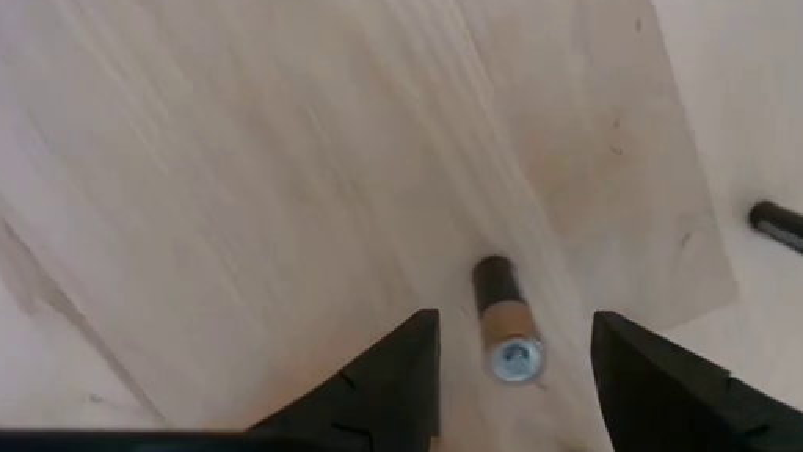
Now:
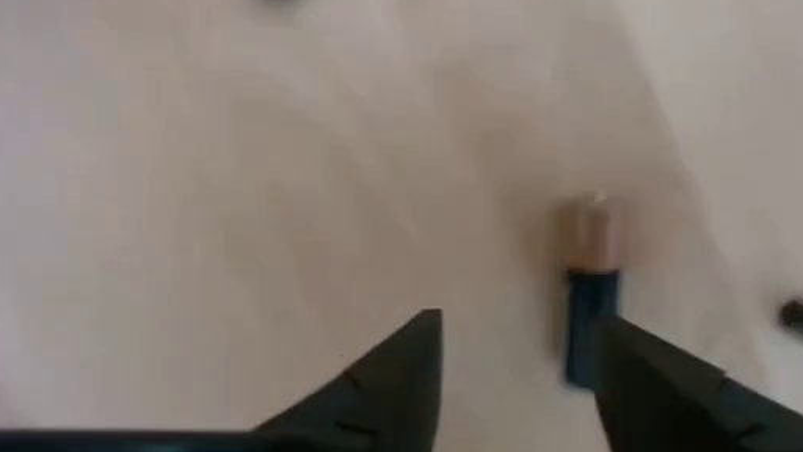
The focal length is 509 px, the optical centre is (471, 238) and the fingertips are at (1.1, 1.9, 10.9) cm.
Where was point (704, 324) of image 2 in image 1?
[679, 223]
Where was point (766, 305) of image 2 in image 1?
[735, 207]
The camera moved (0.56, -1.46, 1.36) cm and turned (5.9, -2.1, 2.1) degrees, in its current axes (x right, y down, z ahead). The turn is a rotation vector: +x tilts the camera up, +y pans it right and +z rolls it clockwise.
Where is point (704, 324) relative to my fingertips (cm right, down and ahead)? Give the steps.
Same point in image 1: (679, 223)
Lens distortion: small
With the camera's turn undone = (679, 223) rotated by (-5.9, 2.1, -2.1) degrees = (702, 268)
Disparity in y = 268 - 324 = -56 px
Pixels from centre = 268 - 238 = 30 px
Depth = (focal length * move down - pixels from centre * move ahead) / disparity = (509 * (-1.46) - 30 * 1.36) / (-56) = (-743.14 - 40.8) / (-56) = -783.94 / (-56) = 14.0 cm
Right of the camera = (x - centre x) * depth / focal length = (704 - 471) * 14.0 / 509 = 6.4 cm
Down from the camera = (y - centre y) * depth / focal length = (324 - 238) * 14.0 / 509 = 2.4 cm
Offset = (right, down, depth) - fingertips = (6.4, 2.4, 14.0) - (1.1, 1.9, 10.9) = (5.3, 0.5, 3.1) cm
Between the fingers? no
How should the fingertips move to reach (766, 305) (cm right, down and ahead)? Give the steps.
Same point in image 1: (735, 207)
Lens distortion: small
With the camera's turn undone = (735, 207) rotated by (-5.9, 2.1, -2.1) degrees = (758, 249)
Disparity in y = 249 - 305 = -56 px
Pixels from centre = 249 - 238 = 11 px
Depth = (focal length * move down - pixels from centre * move ahead) / disparity = (509 * (-1.46) - 11 * 1.36) / (-56) = (-743.14 - 14.96) / (-56) = -758.1 / (-56) = 13.5 cm
Right of the camera = (x - centre x) * depth / focal length = (766 - 471) * 13.5 / 509 = 7.8 cm
Down from the camera = (y - centre y) * depth / focal length = (305 - 238) * 13.5 / 509 = 1.8 cm
Offset = (right, down, depth) - fingertips = (7.8, 1.8, 13.5) - (1.1, 1.9, 10.9) = (6.7, -0.1, 2.6) cm
Between the fingers? no
